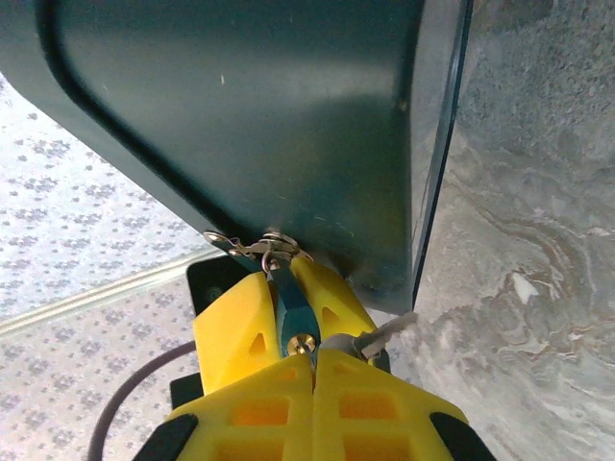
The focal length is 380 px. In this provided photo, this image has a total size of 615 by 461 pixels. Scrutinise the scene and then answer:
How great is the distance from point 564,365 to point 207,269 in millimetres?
197

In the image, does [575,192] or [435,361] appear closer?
[575,192]

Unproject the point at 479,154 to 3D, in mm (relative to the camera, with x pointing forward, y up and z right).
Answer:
(210, 43, 96)

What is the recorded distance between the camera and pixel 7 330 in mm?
929

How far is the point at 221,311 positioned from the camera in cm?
11.6

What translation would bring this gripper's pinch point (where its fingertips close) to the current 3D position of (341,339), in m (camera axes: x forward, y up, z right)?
(0.015, 0.004, 0.008)

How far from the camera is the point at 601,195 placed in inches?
5.36

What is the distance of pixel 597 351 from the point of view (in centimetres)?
16.8

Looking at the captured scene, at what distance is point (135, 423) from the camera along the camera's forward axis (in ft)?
2.599

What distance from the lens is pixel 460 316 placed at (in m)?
0.333

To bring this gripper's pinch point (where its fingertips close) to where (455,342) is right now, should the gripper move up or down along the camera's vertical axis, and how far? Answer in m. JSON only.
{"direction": "down", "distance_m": 0.077}

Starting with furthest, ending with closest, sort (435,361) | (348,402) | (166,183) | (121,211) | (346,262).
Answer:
(121,211) → (435,361) → (346,262) → (166,183) → (348,402)

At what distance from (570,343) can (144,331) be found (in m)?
0.890

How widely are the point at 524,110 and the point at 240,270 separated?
156 mm

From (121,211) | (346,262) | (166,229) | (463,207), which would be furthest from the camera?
(166,229)

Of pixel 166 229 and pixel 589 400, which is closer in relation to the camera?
pixel 589 400

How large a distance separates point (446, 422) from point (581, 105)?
0.127 metres

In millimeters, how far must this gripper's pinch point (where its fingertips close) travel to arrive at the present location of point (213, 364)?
32

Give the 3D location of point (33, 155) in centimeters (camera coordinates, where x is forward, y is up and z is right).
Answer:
(56.4, 11.5, -41.8)

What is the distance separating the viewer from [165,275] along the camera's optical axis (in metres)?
0.930

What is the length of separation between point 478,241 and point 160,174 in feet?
0.708

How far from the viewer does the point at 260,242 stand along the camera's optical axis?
0.398 ft

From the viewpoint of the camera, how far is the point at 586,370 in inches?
7.10

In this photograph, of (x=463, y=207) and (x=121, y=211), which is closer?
(x=463, y=207)

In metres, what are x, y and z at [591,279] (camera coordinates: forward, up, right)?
(0.156, -0.020, 0.119)

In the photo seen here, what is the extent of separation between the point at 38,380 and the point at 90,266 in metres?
0.304

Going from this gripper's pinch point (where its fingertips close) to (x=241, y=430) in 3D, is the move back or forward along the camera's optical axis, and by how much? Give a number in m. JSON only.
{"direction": "back", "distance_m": 0.033}
